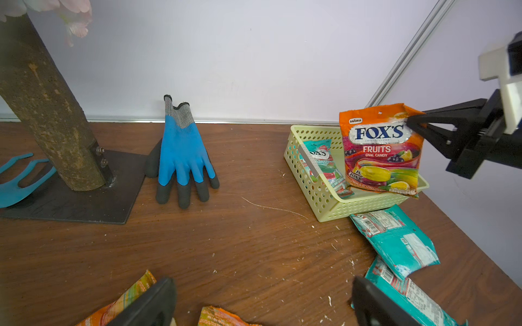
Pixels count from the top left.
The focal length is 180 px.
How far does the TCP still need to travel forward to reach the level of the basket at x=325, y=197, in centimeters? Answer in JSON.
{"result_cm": 23.2}
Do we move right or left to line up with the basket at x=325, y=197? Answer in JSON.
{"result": "right"}
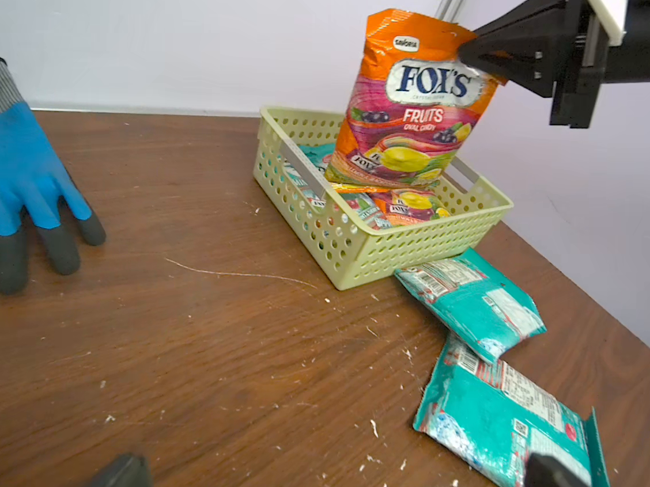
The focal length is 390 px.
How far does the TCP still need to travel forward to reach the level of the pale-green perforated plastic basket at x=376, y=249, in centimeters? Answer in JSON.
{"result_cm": 27.1}
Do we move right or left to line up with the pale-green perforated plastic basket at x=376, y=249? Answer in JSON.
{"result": "right"}
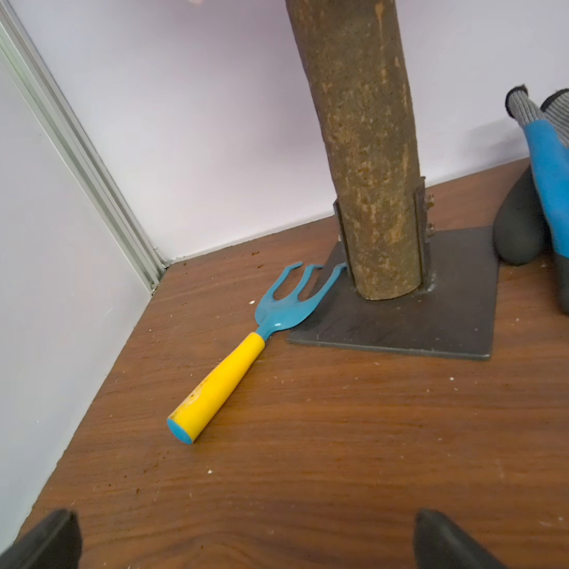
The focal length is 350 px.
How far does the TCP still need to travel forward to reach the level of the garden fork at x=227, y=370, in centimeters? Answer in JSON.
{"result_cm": 17.5}
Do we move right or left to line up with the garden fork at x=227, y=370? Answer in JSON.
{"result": "left"}
